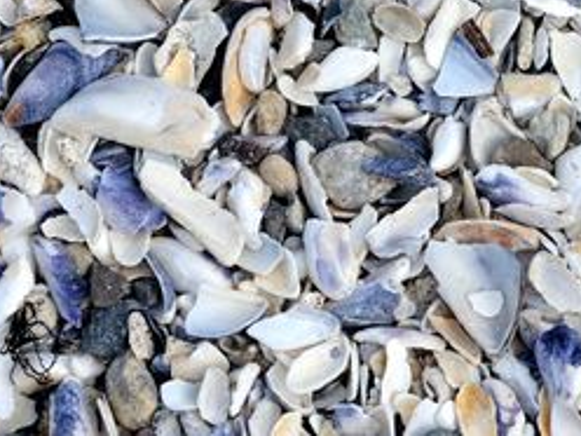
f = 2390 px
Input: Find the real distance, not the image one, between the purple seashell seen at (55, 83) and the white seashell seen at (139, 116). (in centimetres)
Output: 2.4 cm.
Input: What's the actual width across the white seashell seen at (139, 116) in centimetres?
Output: 1.7 cm.
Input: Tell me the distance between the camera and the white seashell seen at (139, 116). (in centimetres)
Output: 60.2 cm.
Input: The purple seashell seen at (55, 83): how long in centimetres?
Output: 3.4 cm.
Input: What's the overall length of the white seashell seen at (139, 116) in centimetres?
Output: 4.0 cm.
